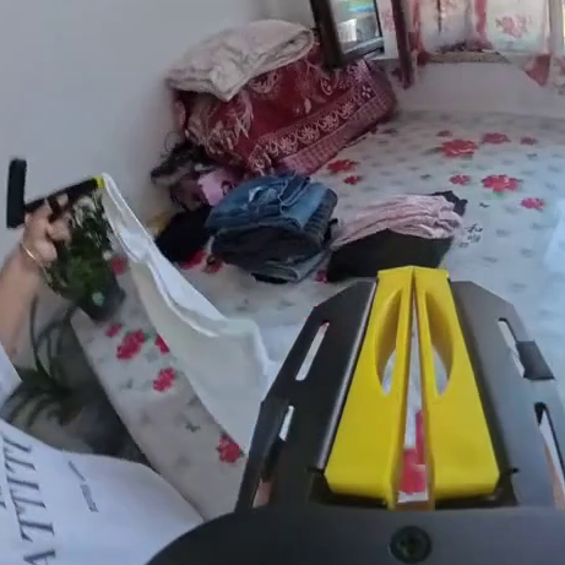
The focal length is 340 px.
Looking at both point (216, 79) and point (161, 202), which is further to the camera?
point (161, 202)

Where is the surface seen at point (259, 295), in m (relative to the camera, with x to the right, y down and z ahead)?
(-0.076, 0.043, 1.136)

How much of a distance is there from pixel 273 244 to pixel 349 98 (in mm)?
1195

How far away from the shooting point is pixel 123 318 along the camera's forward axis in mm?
1373

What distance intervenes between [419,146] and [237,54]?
98.6 cm

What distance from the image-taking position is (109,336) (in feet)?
4.32

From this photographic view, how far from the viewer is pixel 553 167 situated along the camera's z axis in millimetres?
1048

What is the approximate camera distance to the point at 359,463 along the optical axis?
61mm

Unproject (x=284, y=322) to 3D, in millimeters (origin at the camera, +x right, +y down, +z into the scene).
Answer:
(5, 115, 1000)

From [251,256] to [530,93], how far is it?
1583mm

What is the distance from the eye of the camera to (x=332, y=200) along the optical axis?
3.742 feet

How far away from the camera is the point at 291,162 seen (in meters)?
1.62

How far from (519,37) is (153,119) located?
1.90 m

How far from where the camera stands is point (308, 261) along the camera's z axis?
1.11m

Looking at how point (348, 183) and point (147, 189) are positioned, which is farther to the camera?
point (147, 189)

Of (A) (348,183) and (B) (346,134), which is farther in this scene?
(B) (346,134)

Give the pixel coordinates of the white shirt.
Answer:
(177, 304)

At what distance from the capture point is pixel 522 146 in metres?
1.23
